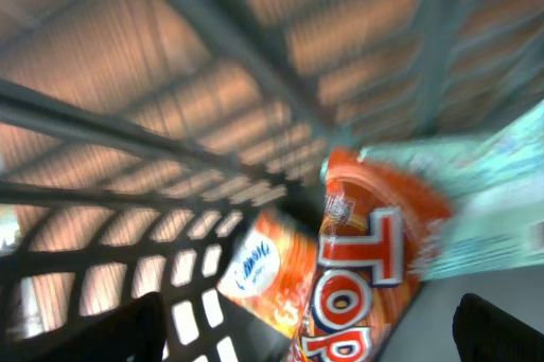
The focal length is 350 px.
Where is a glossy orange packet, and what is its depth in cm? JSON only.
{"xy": [266, 281], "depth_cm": 18.4}
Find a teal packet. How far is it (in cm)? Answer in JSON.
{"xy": [509, 174], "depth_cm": 14.9}
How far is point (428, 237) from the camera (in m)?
0.143
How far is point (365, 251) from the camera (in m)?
0.136
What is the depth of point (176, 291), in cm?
17.8
